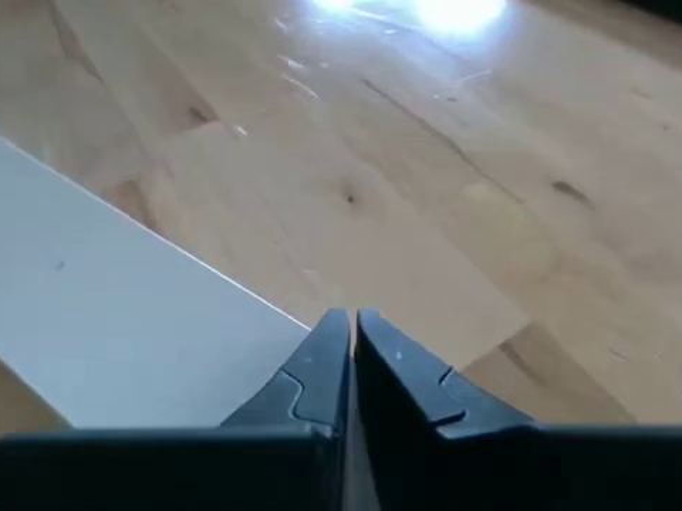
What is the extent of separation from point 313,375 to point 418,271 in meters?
0.115

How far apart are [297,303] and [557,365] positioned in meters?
0.093

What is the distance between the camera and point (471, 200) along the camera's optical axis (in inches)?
8.16

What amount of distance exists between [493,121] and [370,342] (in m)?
0.194

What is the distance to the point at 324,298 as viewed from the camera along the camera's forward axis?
0.561ft

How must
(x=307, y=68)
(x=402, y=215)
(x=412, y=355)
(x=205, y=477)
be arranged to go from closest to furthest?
(x=205, y=477)
(x=412, y=355)
(x=402, y=215)
(x=307, y=68)

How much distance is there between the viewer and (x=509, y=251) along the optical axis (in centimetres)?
19.1

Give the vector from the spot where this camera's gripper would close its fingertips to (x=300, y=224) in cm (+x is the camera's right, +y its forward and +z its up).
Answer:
(-2.0, 8.3, 3.2)

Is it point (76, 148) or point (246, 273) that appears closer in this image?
point (246, 273)

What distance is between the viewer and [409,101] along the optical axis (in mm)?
250

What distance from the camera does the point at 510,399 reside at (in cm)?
15.3

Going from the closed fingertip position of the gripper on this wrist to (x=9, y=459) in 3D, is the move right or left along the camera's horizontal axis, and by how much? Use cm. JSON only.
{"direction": "left", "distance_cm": 2.8}

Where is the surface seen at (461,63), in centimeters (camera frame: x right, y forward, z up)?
(7.1, 27.7, 11.4)

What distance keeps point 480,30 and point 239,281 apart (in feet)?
0.787

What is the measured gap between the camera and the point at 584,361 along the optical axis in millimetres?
163

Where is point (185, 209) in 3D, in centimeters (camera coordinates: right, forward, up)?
(-6.7, 19.3, 2.0)

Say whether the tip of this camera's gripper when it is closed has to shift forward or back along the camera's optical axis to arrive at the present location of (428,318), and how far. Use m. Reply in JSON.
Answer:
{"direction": "forward", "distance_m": 0.060}

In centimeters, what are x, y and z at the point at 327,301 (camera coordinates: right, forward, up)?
(-0.5, 17.0, -1.7)

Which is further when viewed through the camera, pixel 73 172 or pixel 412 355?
pixel 73 172

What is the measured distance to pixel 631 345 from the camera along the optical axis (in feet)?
0.553

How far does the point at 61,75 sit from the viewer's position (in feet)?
0.811

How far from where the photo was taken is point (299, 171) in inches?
8.34

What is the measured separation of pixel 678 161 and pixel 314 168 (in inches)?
7.00

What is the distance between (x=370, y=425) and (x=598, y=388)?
0.106 metres

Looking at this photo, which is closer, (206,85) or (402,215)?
(402,215)

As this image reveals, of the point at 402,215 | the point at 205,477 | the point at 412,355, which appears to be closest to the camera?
the point at 205,477

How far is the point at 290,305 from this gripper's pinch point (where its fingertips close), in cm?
6.3
